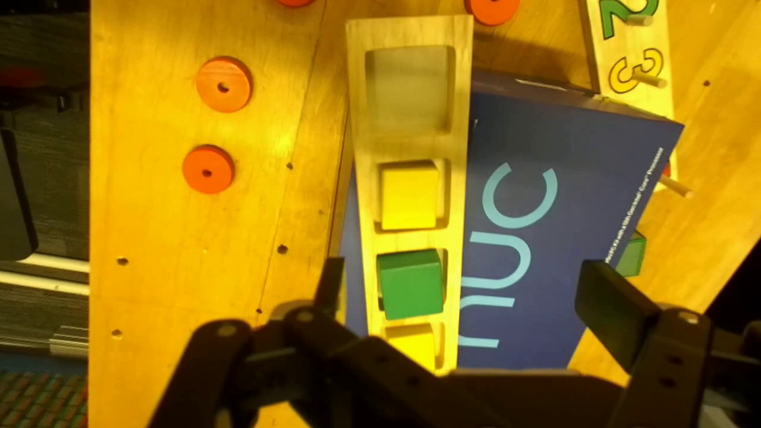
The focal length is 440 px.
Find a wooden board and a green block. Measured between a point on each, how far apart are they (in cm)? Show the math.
Wooden board: pixel (411, 238), depth ≈ 23.0 cm
Green block: pixel (412, 288), depth ≈ 23.1 cm
Difference in the image plane ≈ 2.7 cm
Depth difference = 23.1 - 23.0 = 0.1 cm
Total distance = √(difference in the image plane² + depth difference²) = √(2.7² + 0.1²) = 2.7 cm
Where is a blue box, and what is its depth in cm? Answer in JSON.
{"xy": [553, 261], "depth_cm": 26.4}
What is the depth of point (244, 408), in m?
0.109
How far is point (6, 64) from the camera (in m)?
1.087
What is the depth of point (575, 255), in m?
0.264
